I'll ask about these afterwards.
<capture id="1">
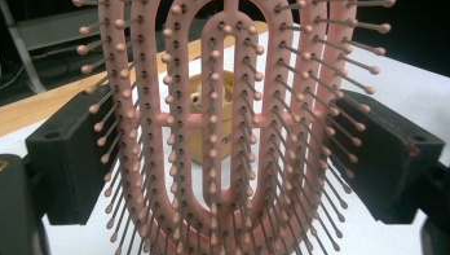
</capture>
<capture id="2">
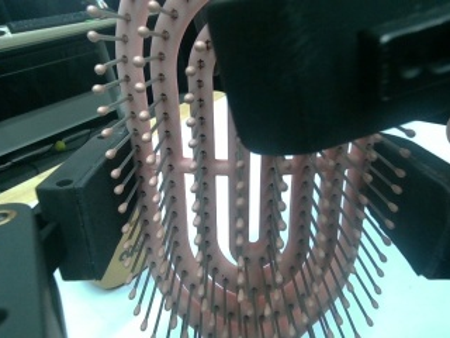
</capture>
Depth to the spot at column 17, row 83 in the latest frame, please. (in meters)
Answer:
The spot at column 17, row 83 in the latest frame sits about 1.46m away.
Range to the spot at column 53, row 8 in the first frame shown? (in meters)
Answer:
Depth: 1.41m.
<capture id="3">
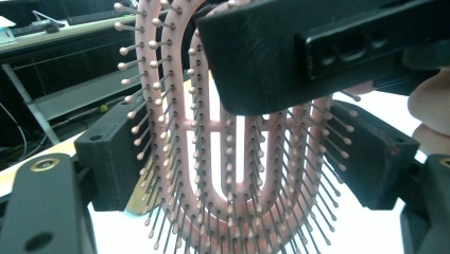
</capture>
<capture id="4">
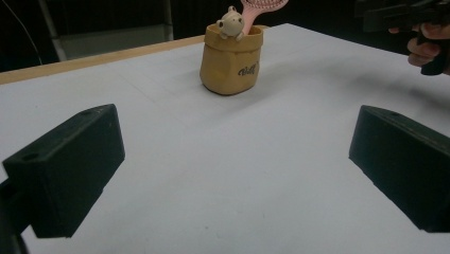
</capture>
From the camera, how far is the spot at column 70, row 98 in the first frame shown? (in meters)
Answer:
Estimated at 0.41m.
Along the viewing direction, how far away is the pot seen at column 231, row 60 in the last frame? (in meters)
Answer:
Roughly 0.28m.
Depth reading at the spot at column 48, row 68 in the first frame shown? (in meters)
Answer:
Estimated at 1.77m.
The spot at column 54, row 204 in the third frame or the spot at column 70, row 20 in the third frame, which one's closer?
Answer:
The spot at column 54, row 204 in the third frame is closer to the camera.
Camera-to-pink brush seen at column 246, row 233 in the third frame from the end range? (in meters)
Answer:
That's 0.09m.
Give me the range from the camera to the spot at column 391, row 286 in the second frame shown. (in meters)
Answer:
About 0.25m.
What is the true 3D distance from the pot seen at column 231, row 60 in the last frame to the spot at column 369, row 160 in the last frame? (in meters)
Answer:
Straight line: 0.22m.
